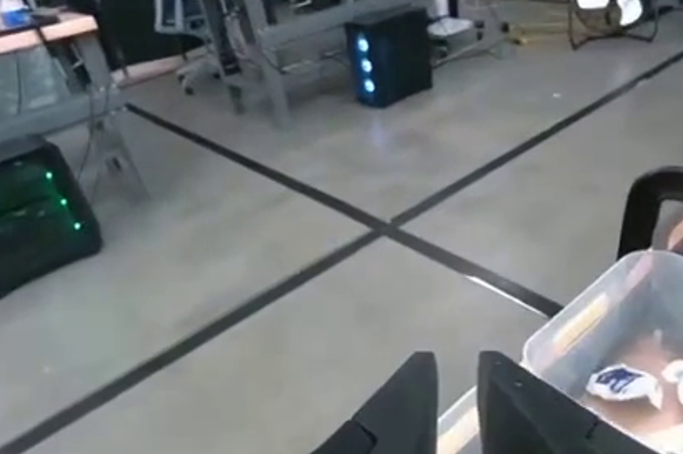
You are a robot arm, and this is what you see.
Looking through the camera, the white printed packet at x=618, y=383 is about 13.8 inches away.
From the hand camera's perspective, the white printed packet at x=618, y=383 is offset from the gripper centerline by 4.8 inches down.
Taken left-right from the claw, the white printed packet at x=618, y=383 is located 4.9 inches right.
